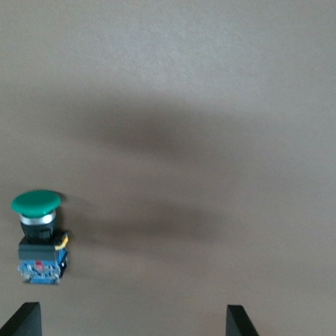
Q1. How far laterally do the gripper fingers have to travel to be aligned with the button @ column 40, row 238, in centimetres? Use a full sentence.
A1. The side offset from the fingertips to the button @ column 40, row 238 works out to 8.5 cm to the left.

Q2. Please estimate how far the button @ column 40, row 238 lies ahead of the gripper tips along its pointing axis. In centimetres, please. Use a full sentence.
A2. The axial distance from the jaws to the button @ column 40, row 238 is 10.1 cm.

